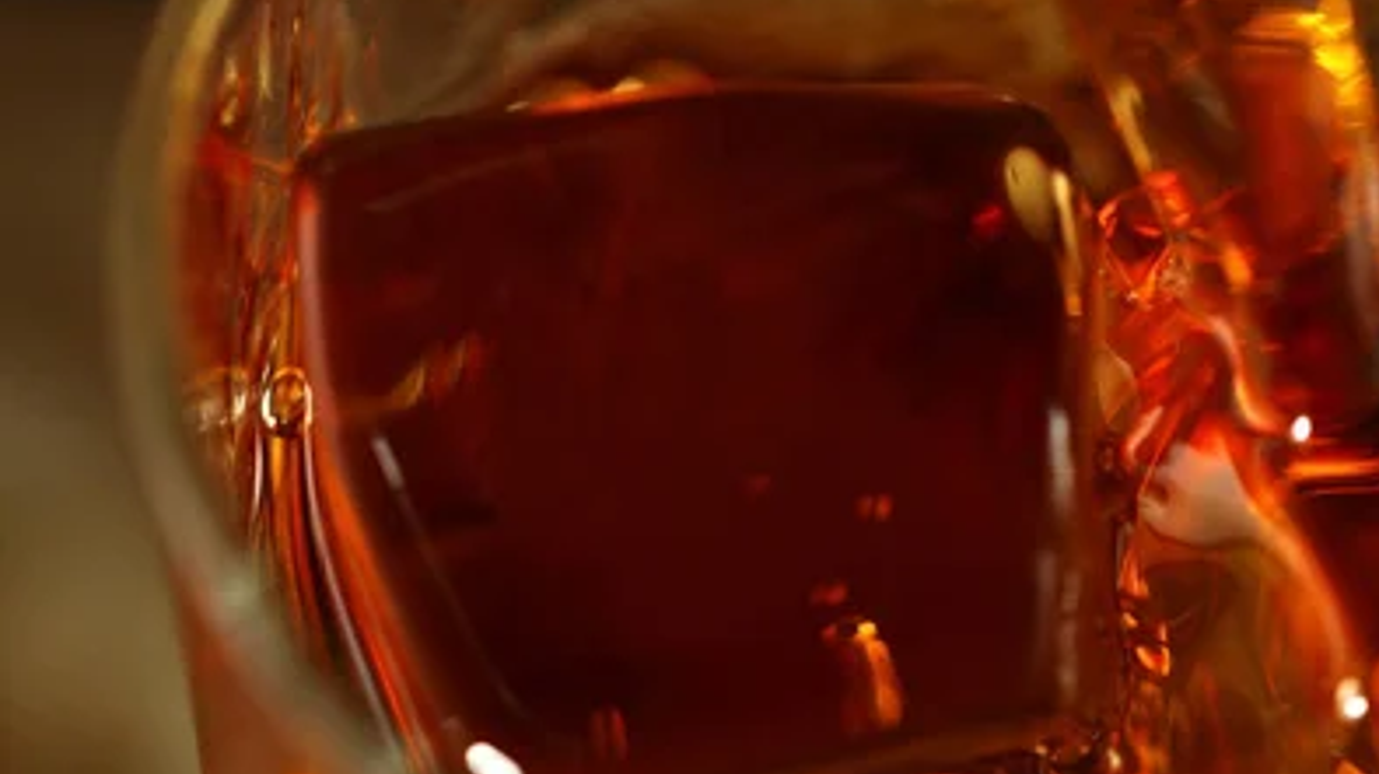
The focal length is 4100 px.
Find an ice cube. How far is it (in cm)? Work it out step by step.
Location: (705, 439)
Opposite edges: (313, 404), (1083, 474)
Size in pixels = sqrt((1083 - 313)^2 + (474 - 404)^2) = 773 px
Real size ≈ 3.3 cm
Distance = focal length * real size / size in pixels = 4100 * 3.3 / 773 = 17.5 cm
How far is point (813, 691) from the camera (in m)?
0.170
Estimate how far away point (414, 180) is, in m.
0.184
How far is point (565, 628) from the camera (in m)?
0.164
